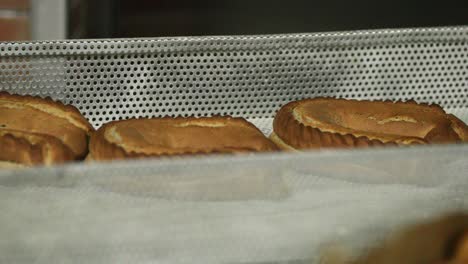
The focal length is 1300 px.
Along the viewing direction, how far away is the baked bread loaf at (175, 137)? Answer: 5.0 feet
